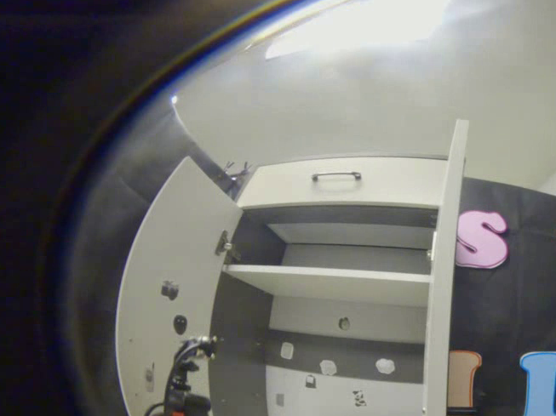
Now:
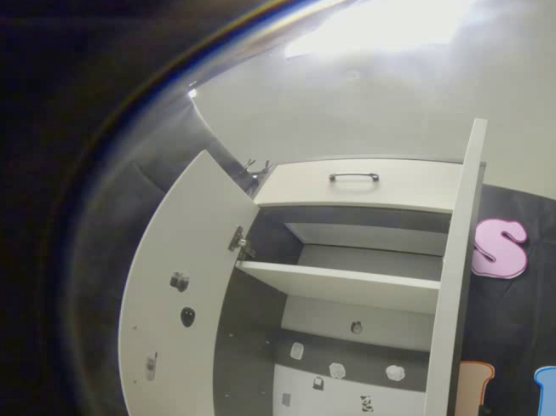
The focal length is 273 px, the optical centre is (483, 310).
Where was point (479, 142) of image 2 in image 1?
[463, 141]
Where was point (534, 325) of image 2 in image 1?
[517, 313]
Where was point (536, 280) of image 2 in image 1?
[517, 269]
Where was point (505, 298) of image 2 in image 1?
[488, 287]
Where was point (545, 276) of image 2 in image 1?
[525, 264]
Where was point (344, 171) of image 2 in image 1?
[326, 171]
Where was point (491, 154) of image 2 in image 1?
[473, 150]
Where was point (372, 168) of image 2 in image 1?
[353, 166]
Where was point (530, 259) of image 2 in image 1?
[510, 248]
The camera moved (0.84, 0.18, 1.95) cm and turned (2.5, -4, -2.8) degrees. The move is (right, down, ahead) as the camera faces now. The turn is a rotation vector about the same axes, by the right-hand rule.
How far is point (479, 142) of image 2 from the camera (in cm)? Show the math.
Match in image 1: (463, 141)
Lens distortion: too large to triangulate
Estimated depth ≈ 24.1 cm
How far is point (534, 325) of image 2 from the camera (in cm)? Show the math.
Match in image 1: (517, 313)
Lens distortion: small
Corrected for the turn = (517, 313) rotated by (-2.5, 4, 2.8) degrees = (536, 327)
Disparity in x = 536 − 534 = 2 px, too small to triangulate
Estimated depth ≈ 81.6 cm
